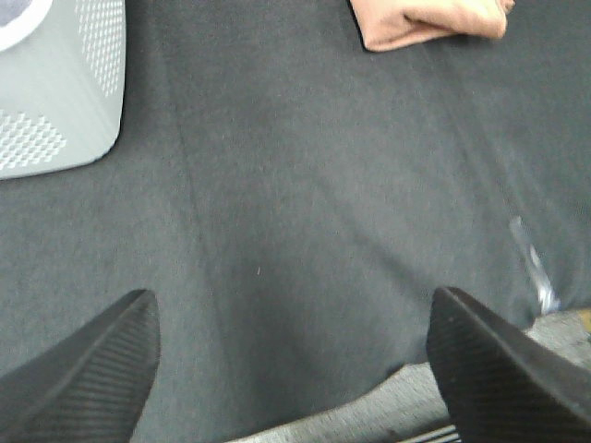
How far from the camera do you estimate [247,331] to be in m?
0.394

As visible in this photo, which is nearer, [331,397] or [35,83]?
[35,83]

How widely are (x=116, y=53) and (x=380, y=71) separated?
26.9cm

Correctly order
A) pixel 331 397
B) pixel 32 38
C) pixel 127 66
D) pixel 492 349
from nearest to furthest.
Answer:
1. pixel 492 349
2. pixel 32 38
3. pixel 331 397
4. pixel 127 66

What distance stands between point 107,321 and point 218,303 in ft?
1.026

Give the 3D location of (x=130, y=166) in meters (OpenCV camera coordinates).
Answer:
(-0.157, -0.034, 0.442)

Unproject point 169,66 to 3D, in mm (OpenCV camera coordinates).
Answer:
(-131, -142, 482)

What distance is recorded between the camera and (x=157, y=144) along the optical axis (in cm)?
45.1

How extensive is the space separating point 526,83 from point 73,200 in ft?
1.589

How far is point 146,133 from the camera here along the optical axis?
45.4 centimetres

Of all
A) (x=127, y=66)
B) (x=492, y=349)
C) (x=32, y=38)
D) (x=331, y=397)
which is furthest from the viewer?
(x=127, y=66)

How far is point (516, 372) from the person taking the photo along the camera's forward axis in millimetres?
80

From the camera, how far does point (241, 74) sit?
0.485 meters

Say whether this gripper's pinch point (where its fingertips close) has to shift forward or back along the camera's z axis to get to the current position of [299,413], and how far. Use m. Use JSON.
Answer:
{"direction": "forward", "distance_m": 0.254}

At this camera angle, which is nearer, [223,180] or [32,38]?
[32,38]

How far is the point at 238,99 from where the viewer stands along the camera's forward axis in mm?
475

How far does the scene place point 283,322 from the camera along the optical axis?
399mm

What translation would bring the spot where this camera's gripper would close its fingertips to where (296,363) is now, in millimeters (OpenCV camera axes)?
(3, 106, 267)

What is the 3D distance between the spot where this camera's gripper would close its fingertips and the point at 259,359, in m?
0.287

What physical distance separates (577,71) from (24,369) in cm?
59.4

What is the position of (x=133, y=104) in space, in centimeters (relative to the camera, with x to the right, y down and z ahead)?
(-16.2, -9.8, 46.4)

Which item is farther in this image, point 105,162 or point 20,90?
point 105,162

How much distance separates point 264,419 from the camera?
37.2 cm

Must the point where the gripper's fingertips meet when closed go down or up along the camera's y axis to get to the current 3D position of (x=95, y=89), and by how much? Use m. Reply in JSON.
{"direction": "up", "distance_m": 0.123}

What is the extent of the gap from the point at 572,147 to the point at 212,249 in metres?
0.385

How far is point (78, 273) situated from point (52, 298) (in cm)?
2.9

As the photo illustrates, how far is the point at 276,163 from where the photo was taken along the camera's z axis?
452 mm
